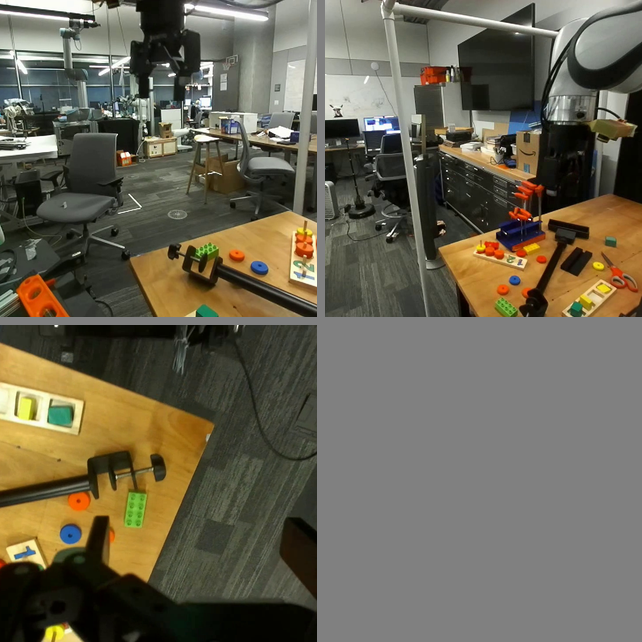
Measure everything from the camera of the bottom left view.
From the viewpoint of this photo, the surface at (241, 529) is 157.4 cm away.
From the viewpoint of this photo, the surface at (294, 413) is 143.0 cm away.
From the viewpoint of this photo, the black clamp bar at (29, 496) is 50.5 cm away.
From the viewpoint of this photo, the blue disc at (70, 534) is 57.2 cm away.
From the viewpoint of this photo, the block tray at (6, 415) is 48.2 cm away.
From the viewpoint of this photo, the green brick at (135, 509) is 56.2 cm away.
